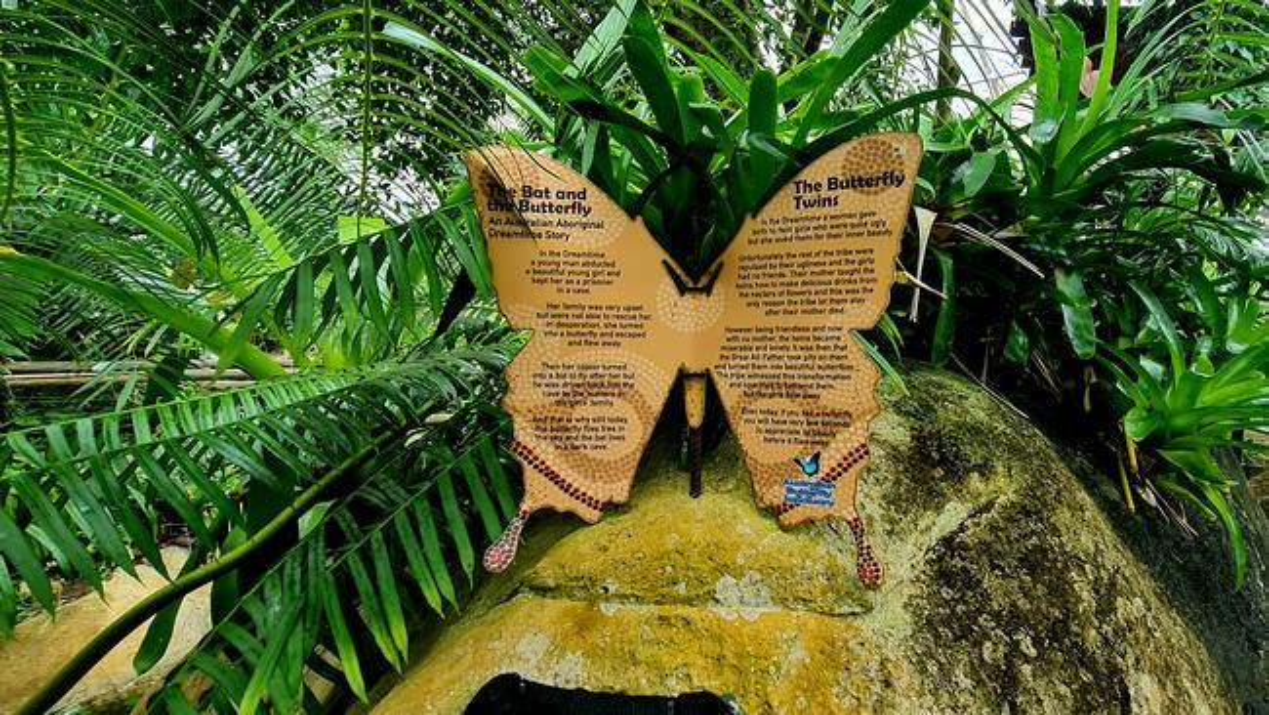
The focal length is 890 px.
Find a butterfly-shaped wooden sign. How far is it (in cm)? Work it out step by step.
Pixel: (694, 331)
Endpoints: (522, 350), (881, 311)
Size in pixels = √((881 − 522)² + (350 − 311)²) = 361 px
Physical size ≈ 48.0 cm
Distance = focal length × physical size ÷ size in pixels = 890 × 48.0 ÷ 361 = 118.3 cm
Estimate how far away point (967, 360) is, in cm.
151.5
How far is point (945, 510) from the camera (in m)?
1.197
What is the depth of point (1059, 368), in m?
1.515
